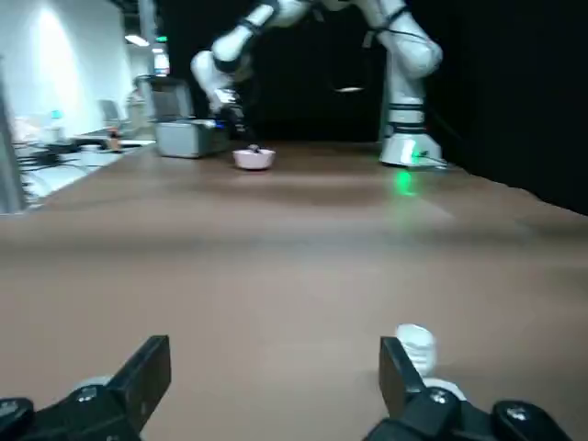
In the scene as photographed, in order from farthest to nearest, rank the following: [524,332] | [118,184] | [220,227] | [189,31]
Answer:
[189,31] → [118,184] → [220,227] → [524,332]

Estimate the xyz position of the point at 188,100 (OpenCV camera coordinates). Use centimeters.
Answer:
(-44.7, -52.3, 148.6)

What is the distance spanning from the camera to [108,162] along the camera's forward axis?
118.4 cm

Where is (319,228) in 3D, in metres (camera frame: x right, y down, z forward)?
(0.042, 0.005, 0.637)

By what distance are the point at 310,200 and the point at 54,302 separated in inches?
20.83

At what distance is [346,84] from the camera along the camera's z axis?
1792 mm

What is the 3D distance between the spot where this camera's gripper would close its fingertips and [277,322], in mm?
221

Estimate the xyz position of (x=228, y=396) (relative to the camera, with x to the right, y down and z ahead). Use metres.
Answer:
(-0.053, 0.133, 0.277)

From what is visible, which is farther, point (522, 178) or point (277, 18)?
point (277, 18)

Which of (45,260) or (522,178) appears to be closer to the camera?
(45,260)

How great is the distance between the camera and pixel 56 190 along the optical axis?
2.720ft

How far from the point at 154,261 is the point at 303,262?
0.681 ft

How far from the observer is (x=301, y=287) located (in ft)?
1.445

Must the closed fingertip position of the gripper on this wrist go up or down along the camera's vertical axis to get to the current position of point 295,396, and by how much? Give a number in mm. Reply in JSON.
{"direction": "down", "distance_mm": 84}

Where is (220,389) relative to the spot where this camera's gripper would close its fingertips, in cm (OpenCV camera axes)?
(-5.1, 8.0, 12.7)

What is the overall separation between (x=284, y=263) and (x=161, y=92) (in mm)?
1109

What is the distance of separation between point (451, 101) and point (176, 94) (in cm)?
104.4

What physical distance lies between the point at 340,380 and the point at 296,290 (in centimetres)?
14.9

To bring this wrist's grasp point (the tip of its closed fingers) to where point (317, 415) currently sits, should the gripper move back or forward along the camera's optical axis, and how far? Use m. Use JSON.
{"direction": "forward", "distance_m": 0.106}

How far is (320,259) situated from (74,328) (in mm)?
309

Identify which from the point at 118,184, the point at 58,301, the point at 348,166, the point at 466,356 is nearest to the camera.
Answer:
the point at 466,356

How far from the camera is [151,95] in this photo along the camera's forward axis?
1.283 meters

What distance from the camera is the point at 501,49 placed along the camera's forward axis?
104.1 cm

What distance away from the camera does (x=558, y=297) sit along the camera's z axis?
1.415 ft

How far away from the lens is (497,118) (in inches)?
41.62

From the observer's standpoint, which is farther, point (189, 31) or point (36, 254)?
point (189, 31)

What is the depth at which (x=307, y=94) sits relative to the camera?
1.778 meters
